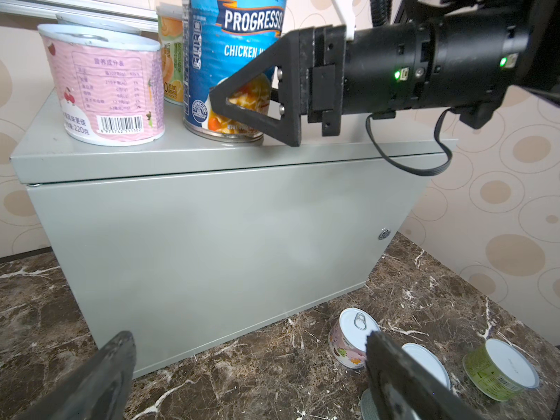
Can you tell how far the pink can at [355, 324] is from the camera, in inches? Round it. Approx. 17 in.
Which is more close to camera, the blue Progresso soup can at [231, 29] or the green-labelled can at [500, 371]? The blue Progresso soup can.
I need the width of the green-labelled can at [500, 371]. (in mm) Approx. 96 mm.
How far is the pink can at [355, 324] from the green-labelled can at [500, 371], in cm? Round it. Approx. 25 cm.
